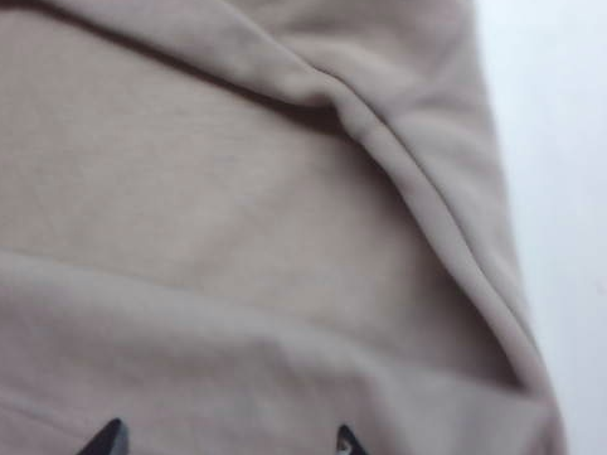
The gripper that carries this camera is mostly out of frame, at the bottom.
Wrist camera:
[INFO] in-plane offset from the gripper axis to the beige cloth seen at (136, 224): left: 2 in, then down: 1 in
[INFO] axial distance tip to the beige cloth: 4 in
